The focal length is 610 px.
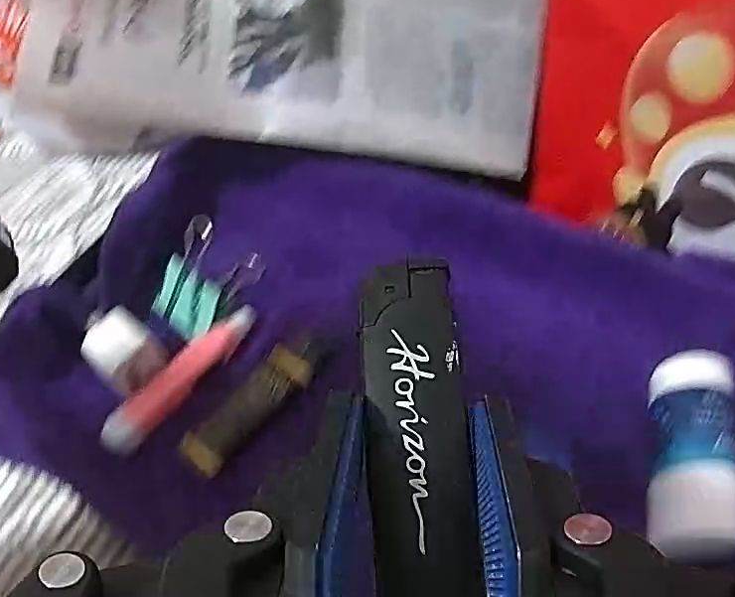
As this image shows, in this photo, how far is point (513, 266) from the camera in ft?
0.92

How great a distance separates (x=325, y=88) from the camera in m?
0.28

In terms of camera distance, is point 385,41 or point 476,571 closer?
point 476,571

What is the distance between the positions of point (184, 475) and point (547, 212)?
20.5 centimetres

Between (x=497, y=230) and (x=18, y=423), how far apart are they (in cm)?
23.3

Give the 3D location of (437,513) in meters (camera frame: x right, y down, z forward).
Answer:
(0.012, 0.040, 0.108)

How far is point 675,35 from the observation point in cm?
19.0

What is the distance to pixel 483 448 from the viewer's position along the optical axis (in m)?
0.10

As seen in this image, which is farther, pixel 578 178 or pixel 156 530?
pixel 578 178

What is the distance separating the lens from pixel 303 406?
10.09 inches

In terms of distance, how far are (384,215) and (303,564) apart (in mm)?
240

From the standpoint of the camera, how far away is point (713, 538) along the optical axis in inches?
6.61

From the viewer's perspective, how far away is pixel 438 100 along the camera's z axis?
270mm

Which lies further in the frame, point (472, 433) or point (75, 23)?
point (75, 23)

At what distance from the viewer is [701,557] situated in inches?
6.80

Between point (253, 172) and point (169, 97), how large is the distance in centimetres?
6.7

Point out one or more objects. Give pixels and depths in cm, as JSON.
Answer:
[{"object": "dark brown tube", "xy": [254, 402], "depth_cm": 24.9}, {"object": "white charger", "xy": [115, 343], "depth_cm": 25.5}, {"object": "towel", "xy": [535, 316], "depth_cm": 27.1}, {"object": "teal binder clip", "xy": [190, 284], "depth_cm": 28.3}, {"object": "pink tube", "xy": [180, 385], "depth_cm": 25.7}, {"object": "blue-labelled white bottle", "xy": [694, 445], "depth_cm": 18.9}]

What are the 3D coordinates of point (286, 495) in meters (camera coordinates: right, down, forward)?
(-0.013, 0.031, 0.091)
